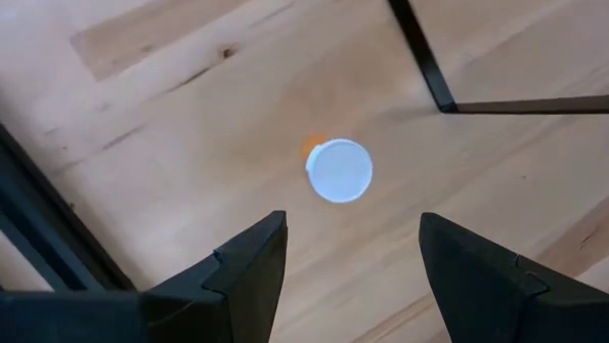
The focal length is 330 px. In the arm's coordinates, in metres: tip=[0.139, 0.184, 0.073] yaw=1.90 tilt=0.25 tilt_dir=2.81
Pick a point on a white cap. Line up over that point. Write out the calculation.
White cap: pixel (340, 163)
Where the gripper would land: (324, 182)
Error right in the image ≈ -0.001 m
Error up in the image ≈ 0.018 m
Image right, in the arm's axes = (cos(yaw), sin(yaw)) = (cos(1.90), sin(1.90)) = (-0.323, 0.946)
Image up, in the arm's axes = (-sin(yaw), cos(yaw)) = (-0.946, -0.323)
Move = error right × image right + error up × image up = -0.001 × (-0.323, 0.946) + 0.018 × (-0.946, -0.323) = (-0.017, -0.007) m
New position = tip + move = (0.139, 0.184) + (-0.017, -0.007) = (0.122, 0.177) m
Distance to move = √((-0.017)² + (-0.007)²) = 0.018 m
Already lined up (within 0.02 m)? 0.018 < 0.02, so yes
